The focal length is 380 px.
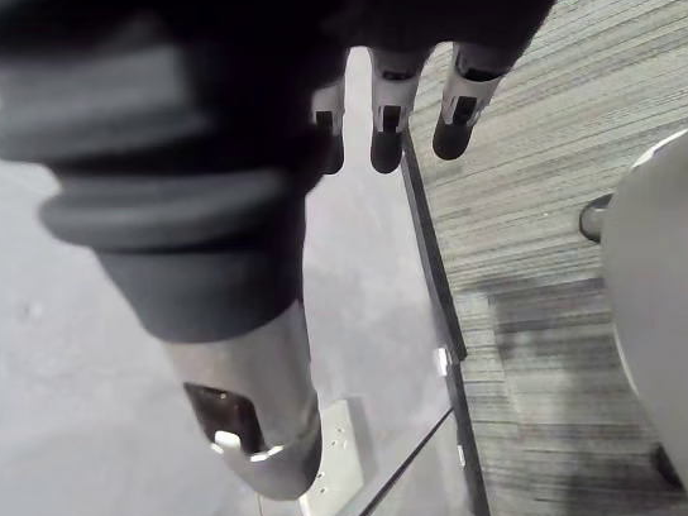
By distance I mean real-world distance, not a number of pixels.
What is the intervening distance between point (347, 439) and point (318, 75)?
369 millimetres

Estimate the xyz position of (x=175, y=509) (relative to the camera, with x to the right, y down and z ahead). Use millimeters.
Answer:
(-99, 147, 216)

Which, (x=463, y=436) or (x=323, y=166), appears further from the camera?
(x=463, y=436)

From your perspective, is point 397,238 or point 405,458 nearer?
point 405,458

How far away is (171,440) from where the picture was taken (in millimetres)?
222

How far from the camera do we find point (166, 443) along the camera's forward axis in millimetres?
219

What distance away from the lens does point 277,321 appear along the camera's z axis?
6.1 cm

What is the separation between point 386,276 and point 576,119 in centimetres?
35.3

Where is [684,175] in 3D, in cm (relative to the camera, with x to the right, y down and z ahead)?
(12.5, -3.1, 14.4)

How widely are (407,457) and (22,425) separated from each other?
1.318ft

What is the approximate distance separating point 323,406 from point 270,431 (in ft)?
0.968

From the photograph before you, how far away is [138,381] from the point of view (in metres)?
0.212

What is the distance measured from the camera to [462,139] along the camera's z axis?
17.4cm

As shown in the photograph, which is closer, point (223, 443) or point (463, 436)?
point (223, 443)

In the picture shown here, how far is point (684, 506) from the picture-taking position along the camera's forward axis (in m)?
0.500

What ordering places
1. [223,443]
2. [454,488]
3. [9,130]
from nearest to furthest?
1. [9,130]
2. [223,443]
3. [454,488]

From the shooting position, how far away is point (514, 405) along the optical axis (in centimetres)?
60.8

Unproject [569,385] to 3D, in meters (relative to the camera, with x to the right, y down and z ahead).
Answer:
(0.330, 0.186, 0.568)

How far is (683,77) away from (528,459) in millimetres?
571

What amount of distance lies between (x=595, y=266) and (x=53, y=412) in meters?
0.622

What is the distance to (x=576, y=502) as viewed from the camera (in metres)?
0.567

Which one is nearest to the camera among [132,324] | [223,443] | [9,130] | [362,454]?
[9,130]

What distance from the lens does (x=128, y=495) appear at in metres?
0.196
